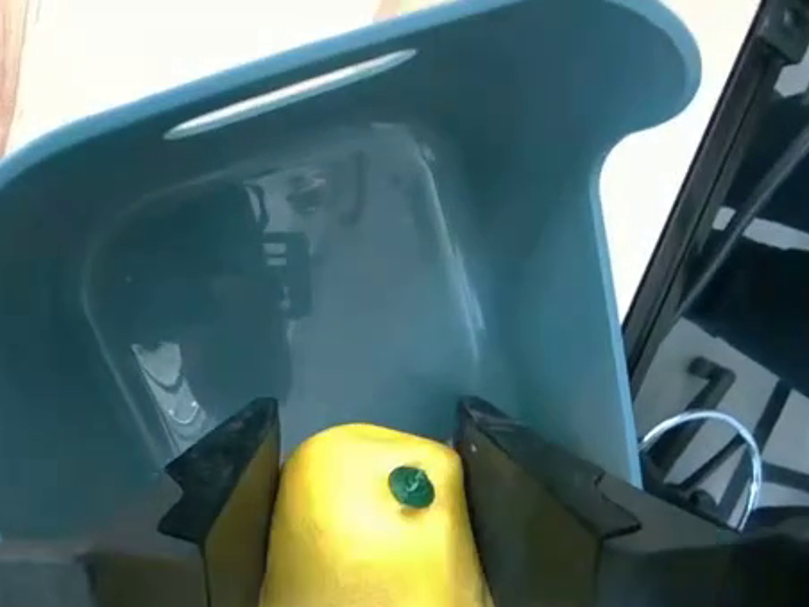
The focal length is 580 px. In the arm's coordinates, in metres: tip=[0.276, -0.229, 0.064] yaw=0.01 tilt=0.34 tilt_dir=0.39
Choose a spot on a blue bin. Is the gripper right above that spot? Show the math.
Blue bin: pixel (305, 233)
Spot straight below the gripper: (372, 428)
Error right in the picture ≈ 0.008 m, after correcting for the viewing angle (in raw pixels, the point is left of the landing spot)
Error up in the picture ≈ 0.032 m
Picture right, in the arm's axes = (cos(yaw), sin(yaw)) = (cos(0.01), sin(0.01)) = (1.000, 0.010)
Picture up, in the arm's axes = (-sin(yaw), cos(yaw)) = (-0.010, 1.000)
Move = error right * picture right + error up * picture up = 0.008 * (1.000, 0.010) + 0.032 * (-0.010, 1.000) = (0.008, 0.032) m
Target = tip + move = (0.276, -0.229) + (0.008, 0.032) = (0.284, -0.197) m
Distance to move = sqrt(0.008^2 + 0.032^2) = 0.033 m
Lined up (within 0.02 m)? 0.033 >= 0.02, so no
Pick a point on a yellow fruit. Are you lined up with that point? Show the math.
Yellow fruit: pixel (373, 581)
Spot straight below the gripper: (372, 428)
Error right in the picture ≈ -0.012 m
Error up in the picture ≈ -0.009 m
Picture right, in the arm's axes = (cos(yaw), sin(yaw)) = (cos(0.01), sin(0.01)) = (1.000, 0.010)
Picture up, in the arm's axes = (-sin(yaw), cos(yaw)) = (-0.010, 1.000)
Move = error right * picture right + error up * picture up = -0.012 * (1.000, 0.010) + (-0.009) * (-0.010, 1.000) = (-0.012, -0.009) m
Target = tip + move = (0.276, -0.229) + (-0.012, -0.009) = (0.264, -0.238) m
Distance to move = sqrt((-0.012)^2 + (-0.009)^2) = 0.015 m
Lined up (within 0.02 m)? 0.015 < 0.02, so yes
